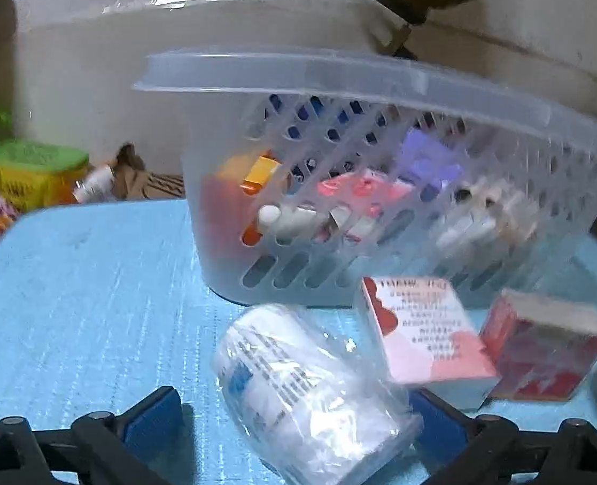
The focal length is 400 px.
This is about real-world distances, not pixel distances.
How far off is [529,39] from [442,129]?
1.039 meters

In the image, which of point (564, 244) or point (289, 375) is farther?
point (564, 244)

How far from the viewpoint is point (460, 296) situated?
218 millimetres

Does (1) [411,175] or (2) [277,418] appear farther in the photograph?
(1) [411,175]

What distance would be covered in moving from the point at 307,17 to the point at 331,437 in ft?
3.053

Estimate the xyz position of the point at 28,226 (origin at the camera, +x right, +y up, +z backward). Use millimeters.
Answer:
(-221, 22, -275)

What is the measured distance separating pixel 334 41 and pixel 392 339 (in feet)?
2.864

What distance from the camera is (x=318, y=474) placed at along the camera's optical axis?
98 millimetres

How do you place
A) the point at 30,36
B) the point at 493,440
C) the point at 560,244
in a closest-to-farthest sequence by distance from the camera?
the point at 493,440
the point at 560,244
the point at 30,36

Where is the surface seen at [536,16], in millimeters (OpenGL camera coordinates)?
(638, 648, -815)

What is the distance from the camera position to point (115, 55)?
0.810 metres

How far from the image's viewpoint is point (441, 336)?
0.160m

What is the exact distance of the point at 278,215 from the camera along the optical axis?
0.180 metres

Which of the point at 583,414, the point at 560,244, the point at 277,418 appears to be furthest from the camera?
the point at 560,244

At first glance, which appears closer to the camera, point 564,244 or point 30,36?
point 564,244

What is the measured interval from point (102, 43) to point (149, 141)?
289mm

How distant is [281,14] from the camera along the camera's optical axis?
2.680 ft

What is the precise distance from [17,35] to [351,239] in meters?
1.067

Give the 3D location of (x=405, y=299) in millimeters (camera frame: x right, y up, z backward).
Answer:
(50, -26, -180)

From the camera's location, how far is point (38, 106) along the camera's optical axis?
0.832 metres

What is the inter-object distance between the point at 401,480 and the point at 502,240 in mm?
138

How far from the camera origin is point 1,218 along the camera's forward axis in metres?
0.685

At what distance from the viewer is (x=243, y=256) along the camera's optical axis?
19.3 cm
